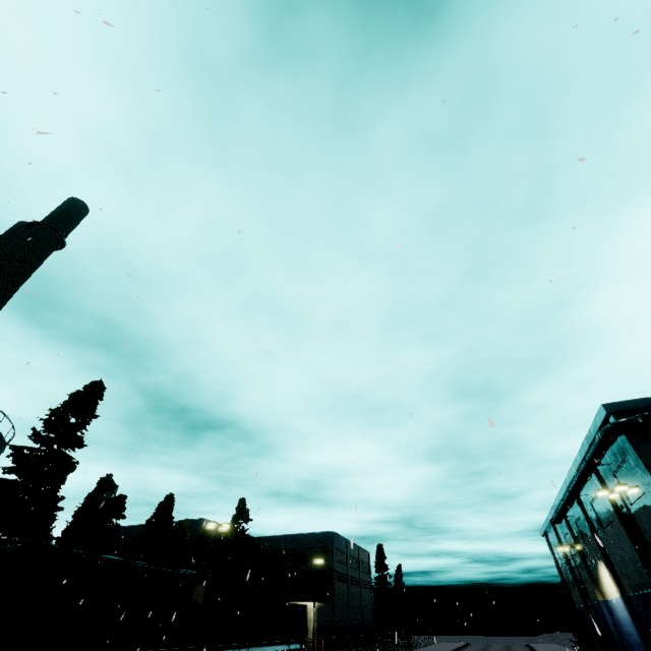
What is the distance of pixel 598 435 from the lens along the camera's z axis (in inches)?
1026

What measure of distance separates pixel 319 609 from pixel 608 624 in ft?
118

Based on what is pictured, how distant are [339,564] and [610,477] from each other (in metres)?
46.4

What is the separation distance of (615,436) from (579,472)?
10042 millimetres

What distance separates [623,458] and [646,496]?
9.49ft

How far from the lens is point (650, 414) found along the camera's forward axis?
78.3ft

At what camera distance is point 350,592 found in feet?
193

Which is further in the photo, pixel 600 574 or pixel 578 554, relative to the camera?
pixel 578 554

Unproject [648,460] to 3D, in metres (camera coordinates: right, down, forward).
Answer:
(22.98, 9.59, 23.16)

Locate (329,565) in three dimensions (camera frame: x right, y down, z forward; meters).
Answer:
(0.60, 40.57, 55.12)

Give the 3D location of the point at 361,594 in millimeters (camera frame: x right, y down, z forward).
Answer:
(7090, 52823, 63906)

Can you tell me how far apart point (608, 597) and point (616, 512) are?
1806 centimetres

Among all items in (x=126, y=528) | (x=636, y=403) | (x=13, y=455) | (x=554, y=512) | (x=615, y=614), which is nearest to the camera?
(x=13, y=455)

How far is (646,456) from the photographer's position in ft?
76.6

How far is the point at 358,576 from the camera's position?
65.3 m

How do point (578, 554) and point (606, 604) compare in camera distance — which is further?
point (578, 554)

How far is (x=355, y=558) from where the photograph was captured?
6606 cm

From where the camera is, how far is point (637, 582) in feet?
97.6

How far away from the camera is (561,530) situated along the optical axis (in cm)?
4978

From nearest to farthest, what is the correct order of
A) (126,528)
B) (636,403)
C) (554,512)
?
1. (636,403)
2. (554,512)
3. (126,528)

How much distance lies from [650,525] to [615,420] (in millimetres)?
8673

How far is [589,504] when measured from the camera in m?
36.2
